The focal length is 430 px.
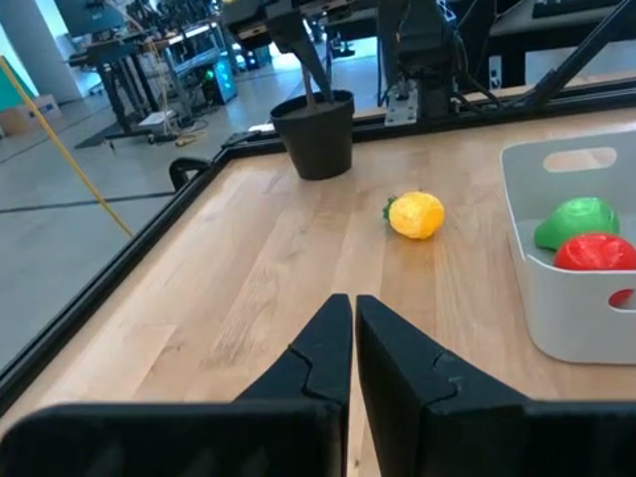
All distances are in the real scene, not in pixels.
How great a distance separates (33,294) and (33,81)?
463.5 cm

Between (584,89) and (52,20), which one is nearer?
(584,89)

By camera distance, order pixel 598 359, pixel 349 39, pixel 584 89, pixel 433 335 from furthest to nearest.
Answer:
pixel 349 39 > pixel 584 89 > pixel 433 335 > pixel 598 359

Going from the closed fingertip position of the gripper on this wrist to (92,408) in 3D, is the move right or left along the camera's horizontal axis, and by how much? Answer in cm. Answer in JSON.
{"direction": "left", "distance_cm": 2.8}

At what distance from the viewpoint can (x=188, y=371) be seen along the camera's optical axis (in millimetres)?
352

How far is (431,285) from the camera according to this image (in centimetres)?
37.7

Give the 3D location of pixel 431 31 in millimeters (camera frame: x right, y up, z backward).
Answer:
(158, 289, -597)

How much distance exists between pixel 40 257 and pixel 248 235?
264.7 centimetres

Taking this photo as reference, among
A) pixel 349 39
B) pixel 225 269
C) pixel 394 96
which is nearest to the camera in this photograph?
pixel 225 269

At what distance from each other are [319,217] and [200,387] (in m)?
0.255

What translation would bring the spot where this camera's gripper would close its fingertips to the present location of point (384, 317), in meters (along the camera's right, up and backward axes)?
(0.004, 0.003, 0.019)

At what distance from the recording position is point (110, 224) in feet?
9.186

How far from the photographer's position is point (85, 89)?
5661 mm

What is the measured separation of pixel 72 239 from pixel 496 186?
2.873 meters

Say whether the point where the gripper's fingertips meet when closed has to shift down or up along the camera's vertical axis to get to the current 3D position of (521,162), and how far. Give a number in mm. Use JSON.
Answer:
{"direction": "up", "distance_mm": 90}

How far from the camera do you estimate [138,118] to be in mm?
4515

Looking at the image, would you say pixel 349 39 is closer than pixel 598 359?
No

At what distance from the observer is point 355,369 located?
28.8 cm

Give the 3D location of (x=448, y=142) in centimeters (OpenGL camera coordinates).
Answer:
(19.2, 14.1, -63.2)

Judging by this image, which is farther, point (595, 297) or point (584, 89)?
point (584, 89)

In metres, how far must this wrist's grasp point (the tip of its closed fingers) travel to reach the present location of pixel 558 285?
0.192

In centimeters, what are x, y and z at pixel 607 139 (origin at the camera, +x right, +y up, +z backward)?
(25.0, 8.5, -36.8)

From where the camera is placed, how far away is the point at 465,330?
0.325 meters

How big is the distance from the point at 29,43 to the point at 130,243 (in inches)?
249.13

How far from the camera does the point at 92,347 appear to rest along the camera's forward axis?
404 mm

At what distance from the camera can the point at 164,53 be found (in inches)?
164.46

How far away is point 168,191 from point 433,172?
9.175 feet
